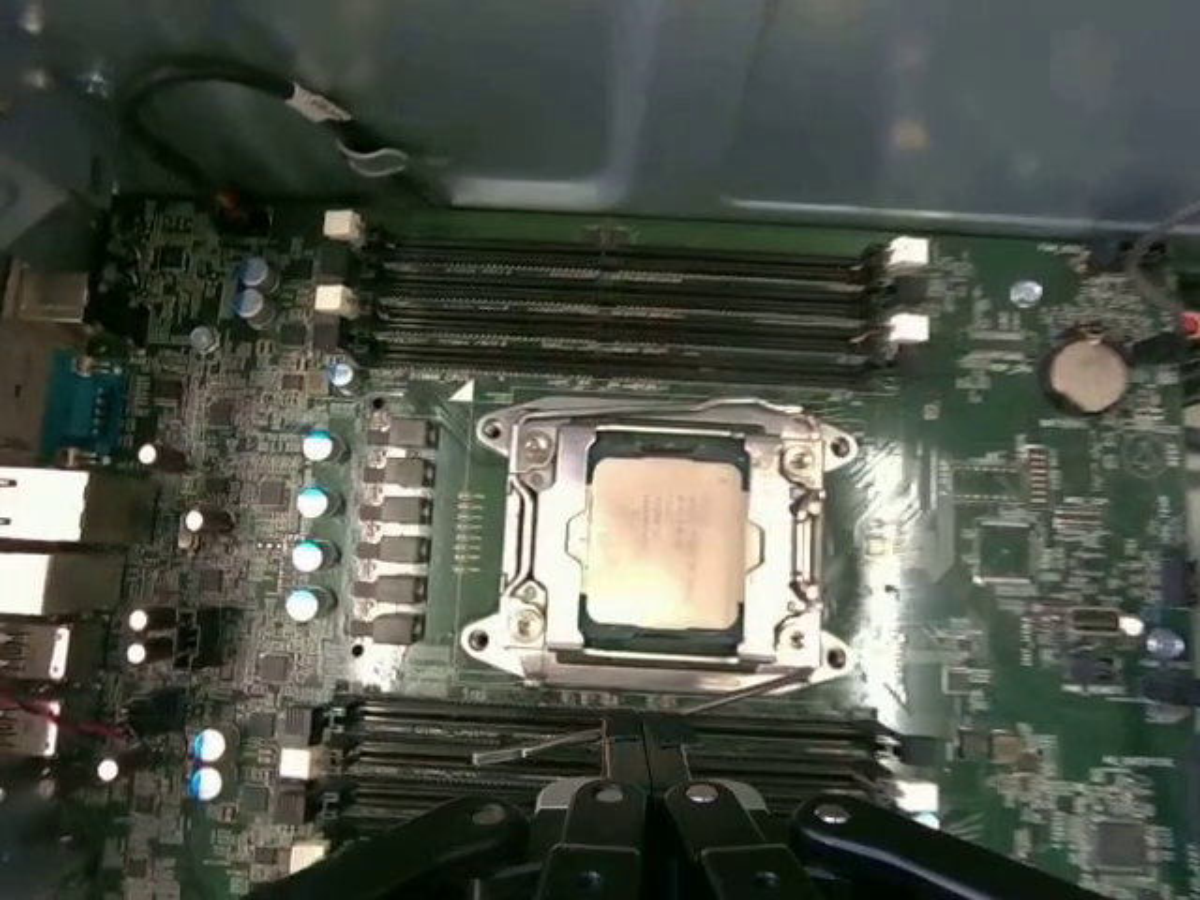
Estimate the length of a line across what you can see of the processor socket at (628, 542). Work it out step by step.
True size ~ 8.2 cm
Edges: (506, 538), (819, 549)
Apparent size = sqrt((819 - 506)**2 + (549 - 538)**2) = 313 px
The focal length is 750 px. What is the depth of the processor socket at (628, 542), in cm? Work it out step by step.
Distance from the camera = focal length * true size / apparent size = 750 * 8.2 / 313 = 19.6 cm
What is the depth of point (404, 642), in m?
0.192
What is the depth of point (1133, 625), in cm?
18.6
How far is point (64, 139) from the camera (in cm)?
15.8
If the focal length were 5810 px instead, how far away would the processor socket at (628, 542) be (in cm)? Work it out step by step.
Distance from the camera = focal length * true size / apparent size = 5810 * 8.2 / 313 = 152.2 cm
